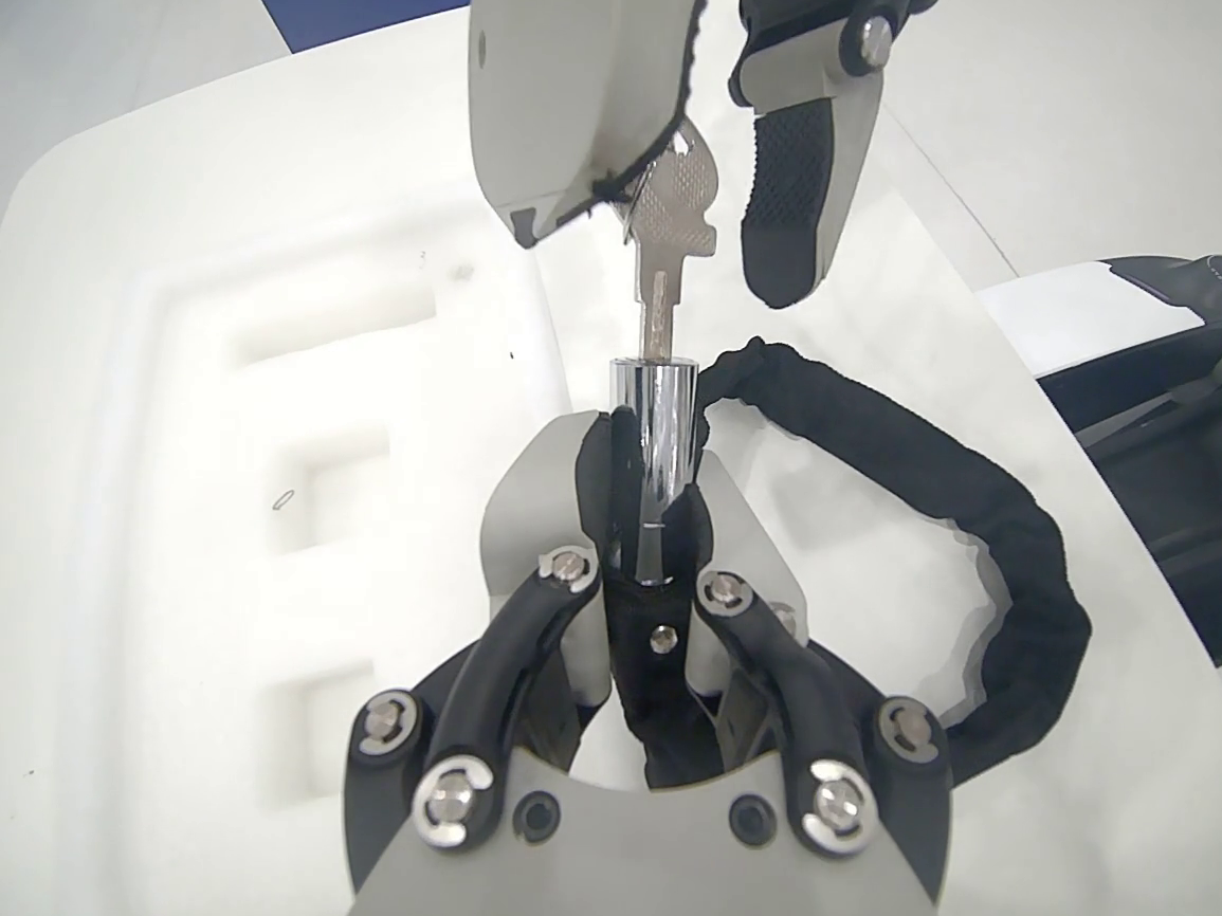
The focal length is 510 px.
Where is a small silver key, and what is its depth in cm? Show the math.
Location: (664, 221)
Edges: (628, 238), (715, 241)
Apparent size = sqrt((715 - 628)**2 + (241 - 238)**2) = 87 px
Physical size ~ 1.8 cm
Depth = focal length * physical size / apparent size = 510 * 1.8 / 87 = 10.6 cm
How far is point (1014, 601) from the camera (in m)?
0.191
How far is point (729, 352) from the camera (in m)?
0.240
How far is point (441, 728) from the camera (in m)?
0.065
